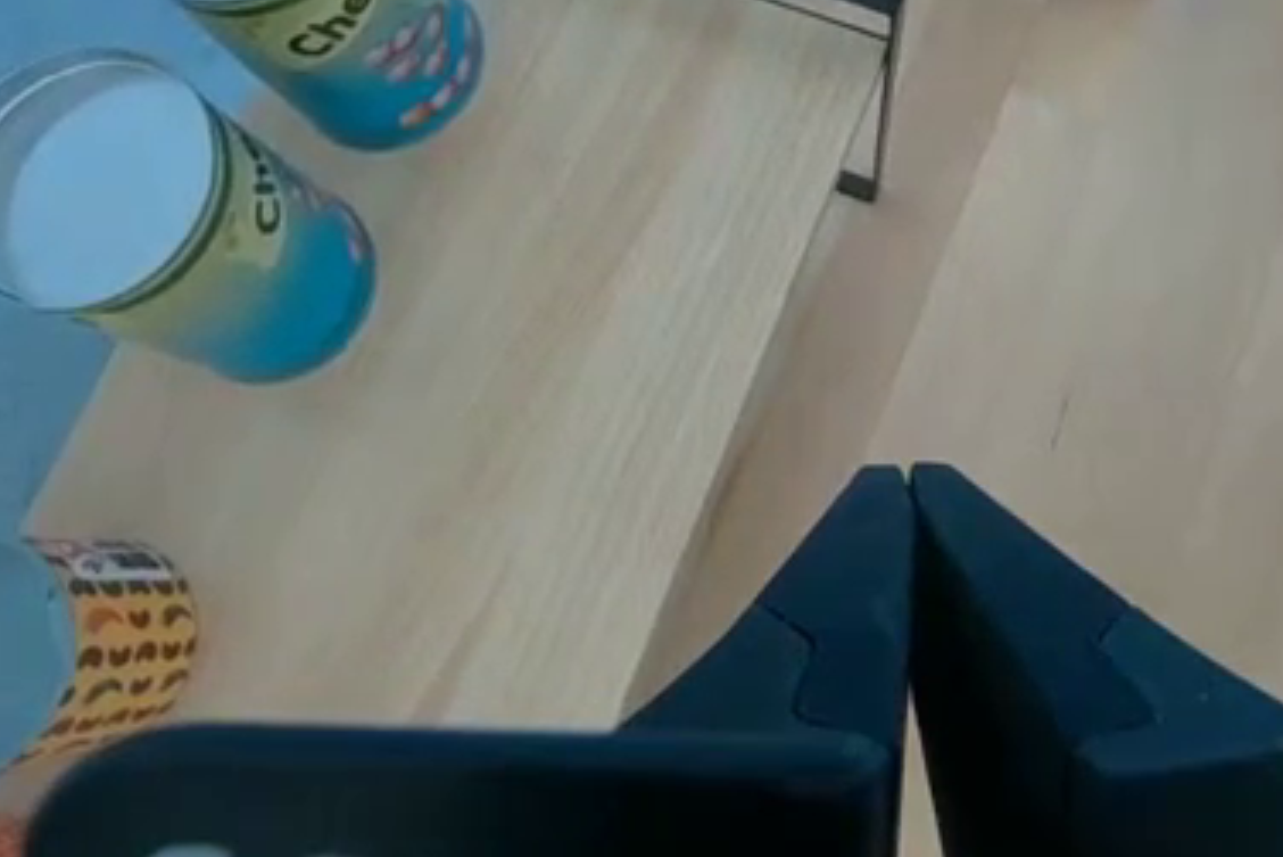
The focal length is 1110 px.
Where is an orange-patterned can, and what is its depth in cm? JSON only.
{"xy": [15, 647], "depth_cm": 28.1}
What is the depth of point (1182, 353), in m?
0.494
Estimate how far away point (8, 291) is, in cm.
26.2
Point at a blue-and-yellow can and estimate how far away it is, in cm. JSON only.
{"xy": [138, 220], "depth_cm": 26.6}
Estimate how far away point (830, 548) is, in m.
0.084
